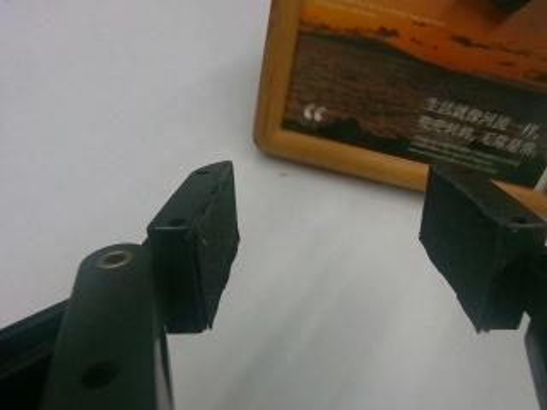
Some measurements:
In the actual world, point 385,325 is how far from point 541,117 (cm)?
About 13.3 cm
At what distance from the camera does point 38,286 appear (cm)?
About 17.0 cm
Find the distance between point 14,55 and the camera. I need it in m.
About 0.252 m
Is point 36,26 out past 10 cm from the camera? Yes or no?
Yes
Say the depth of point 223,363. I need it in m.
About 0.155 m
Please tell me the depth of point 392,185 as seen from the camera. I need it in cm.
About 21.3 cm
